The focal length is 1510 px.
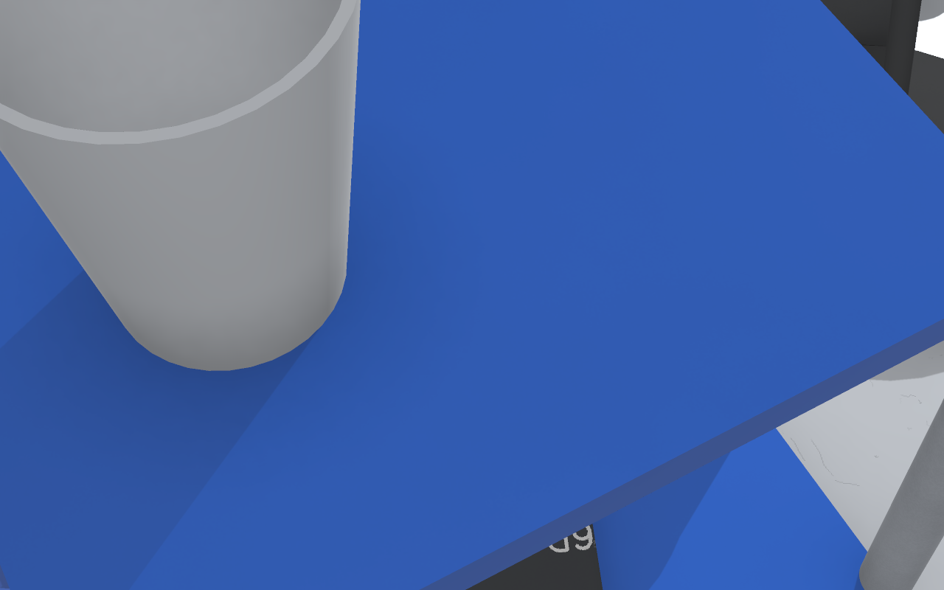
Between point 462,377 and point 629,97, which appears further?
point 629,97

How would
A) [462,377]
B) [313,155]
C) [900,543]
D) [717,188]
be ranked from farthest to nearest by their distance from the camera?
[900,543] → [717,188] → [462,377] → [313,155]

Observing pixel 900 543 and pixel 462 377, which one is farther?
pixel 900 543

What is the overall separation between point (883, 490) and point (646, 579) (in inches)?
4.39

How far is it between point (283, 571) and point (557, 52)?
17.7 centimetres

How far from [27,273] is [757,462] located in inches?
12.75

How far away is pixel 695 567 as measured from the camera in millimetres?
591

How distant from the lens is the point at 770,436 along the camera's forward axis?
62.1 centimetres

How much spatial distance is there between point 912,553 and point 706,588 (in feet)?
0.273

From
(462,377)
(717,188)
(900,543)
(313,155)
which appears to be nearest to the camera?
(313,155)

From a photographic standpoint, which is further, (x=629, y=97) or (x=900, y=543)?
(x=900, y=543)

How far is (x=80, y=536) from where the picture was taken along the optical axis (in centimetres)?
36.4

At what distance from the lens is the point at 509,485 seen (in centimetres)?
36.9

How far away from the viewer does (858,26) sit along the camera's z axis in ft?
2.403

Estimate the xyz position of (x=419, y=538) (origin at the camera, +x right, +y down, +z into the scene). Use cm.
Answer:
(-1.3, 5.9, 36.2)

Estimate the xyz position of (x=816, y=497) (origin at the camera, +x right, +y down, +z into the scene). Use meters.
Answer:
(0.139, 0.081, 0.606)

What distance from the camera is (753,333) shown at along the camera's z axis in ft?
1.283

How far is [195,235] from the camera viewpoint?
32.4 centimetres

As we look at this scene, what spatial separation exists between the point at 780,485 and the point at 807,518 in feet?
0.056

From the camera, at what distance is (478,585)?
578 millimetres

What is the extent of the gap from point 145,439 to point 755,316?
160 mm

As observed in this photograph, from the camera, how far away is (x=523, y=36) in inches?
17.66

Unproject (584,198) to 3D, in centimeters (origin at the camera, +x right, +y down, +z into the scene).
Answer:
(3.1, -2.7, 41.6)
